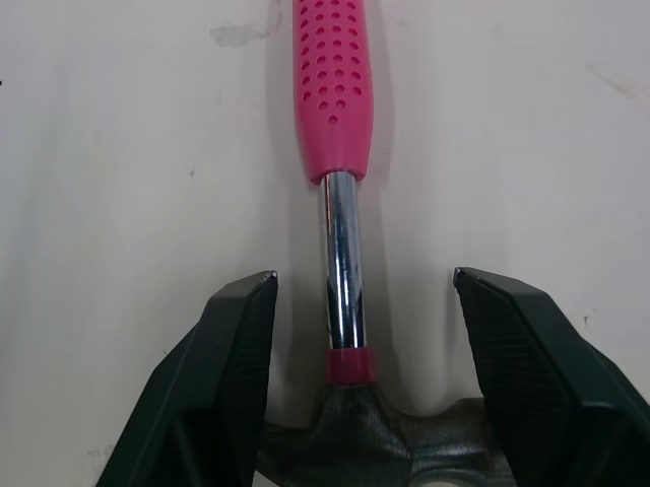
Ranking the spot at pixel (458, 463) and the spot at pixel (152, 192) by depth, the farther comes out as the spot at pixel (152, 192).
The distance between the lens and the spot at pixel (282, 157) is 11.6 centimetres.
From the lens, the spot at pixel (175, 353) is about 6.7 centimetres away.
